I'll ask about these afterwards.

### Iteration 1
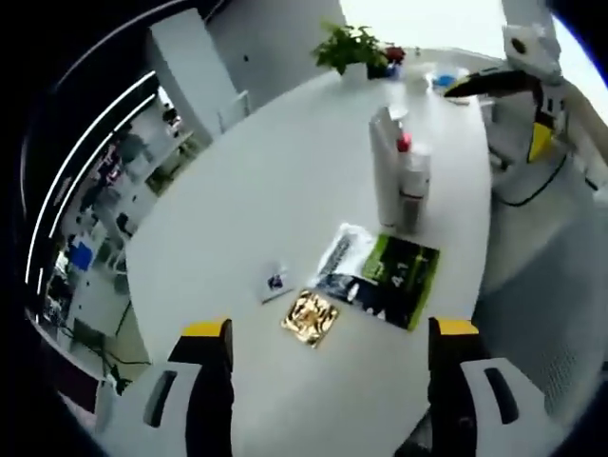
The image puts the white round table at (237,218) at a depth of 17 in.
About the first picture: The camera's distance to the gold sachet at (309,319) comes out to 10 in.
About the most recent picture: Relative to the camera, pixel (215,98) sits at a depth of 73 in.

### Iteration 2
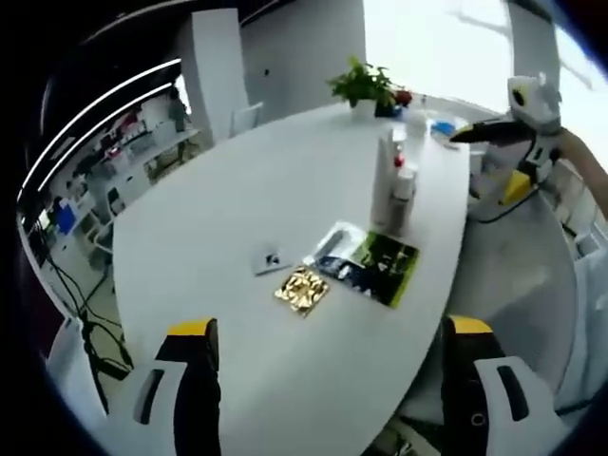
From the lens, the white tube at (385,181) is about 11 in away.
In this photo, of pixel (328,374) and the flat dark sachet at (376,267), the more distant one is the flat dark sachet at (376,267).

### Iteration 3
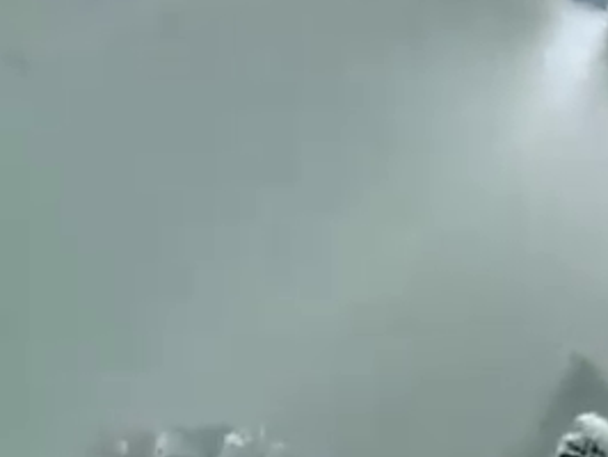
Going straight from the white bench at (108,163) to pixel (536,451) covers 8 in.
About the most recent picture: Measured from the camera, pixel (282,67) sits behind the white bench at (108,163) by 3 in.
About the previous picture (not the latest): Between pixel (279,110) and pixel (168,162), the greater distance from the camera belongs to pixel (168,162).
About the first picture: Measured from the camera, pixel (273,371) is 9 in away.
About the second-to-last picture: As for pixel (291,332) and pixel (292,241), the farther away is pixel (292,241).
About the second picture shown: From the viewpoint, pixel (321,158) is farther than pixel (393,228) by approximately 11 in.
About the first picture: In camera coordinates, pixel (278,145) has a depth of 23 in.
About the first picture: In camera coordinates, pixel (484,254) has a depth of 9 in.
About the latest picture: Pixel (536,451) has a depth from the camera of 5 in.
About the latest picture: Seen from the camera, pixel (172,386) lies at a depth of 5 in.
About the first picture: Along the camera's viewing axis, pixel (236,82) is 88 in out.
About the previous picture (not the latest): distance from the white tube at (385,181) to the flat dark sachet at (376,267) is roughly 5 in
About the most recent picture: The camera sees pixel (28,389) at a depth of 5 in.
